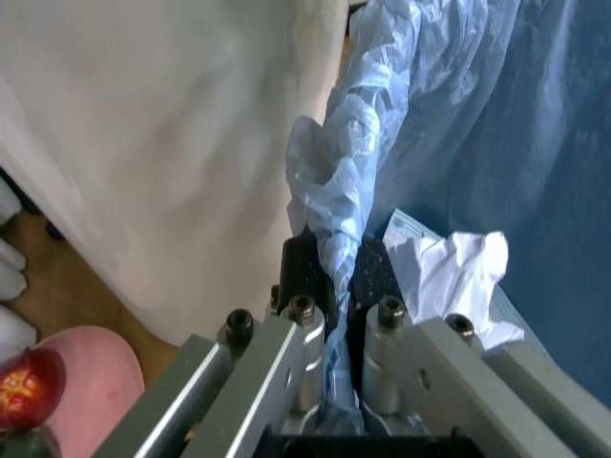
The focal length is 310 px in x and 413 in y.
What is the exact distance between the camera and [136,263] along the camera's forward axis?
0.306m

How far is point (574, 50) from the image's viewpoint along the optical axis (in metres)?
0.162

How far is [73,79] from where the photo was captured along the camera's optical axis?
0.174m

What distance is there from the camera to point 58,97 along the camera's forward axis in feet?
0.600

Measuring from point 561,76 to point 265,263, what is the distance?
287mm

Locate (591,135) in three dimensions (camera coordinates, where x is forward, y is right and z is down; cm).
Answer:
(17.7, 16.6, -4.1)

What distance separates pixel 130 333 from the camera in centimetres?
47.3

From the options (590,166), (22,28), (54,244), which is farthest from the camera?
(54,244)

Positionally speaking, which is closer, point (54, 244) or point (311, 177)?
point (311, 177)

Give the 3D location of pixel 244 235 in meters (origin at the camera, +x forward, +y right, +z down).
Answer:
(0.311, -0.059, 0.004)

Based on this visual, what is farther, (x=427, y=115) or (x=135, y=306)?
(x=135, y=306)

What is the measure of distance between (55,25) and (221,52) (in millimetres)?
82

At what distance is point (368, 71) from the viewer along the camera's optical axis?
0.105 meters

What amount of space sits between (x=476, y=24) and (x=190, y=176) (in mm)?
198

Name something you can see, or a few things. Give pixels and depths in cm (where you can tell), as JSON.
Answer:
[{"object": "crumpled white paper wad", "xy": [452, 271]}, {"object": "pink dish", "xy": [92, 382], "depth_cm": 43.2}, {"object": "trash bin", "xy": [535, 142], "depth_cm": 19.1}]

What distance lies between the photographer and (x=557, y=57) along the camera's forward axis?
16.6 centimetres

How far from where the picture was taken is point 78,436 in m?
0.404

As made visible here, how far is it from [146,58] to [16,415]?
15.28 inches
